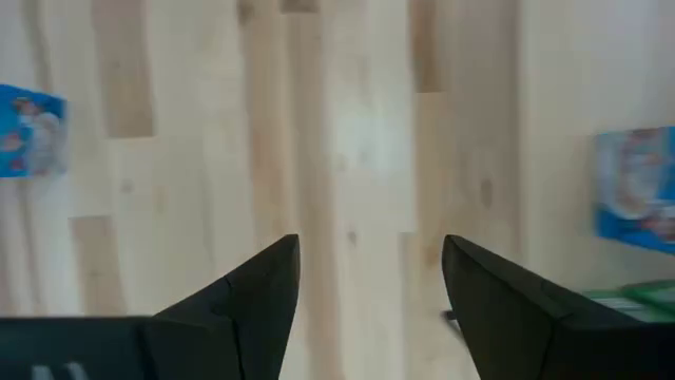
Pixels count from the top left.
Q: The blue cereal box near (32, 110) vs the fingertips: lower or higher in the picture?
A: In the picture, the blue cereal box near (32, 110) appears higher than the fingertips.
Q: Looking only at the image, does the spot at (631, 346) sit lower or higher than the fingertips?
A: The spot at (631, 346) is lower in the image.
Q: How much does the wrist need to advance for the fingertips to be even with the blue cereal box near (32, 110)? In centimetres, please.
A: About 19.3 cm, forward only.
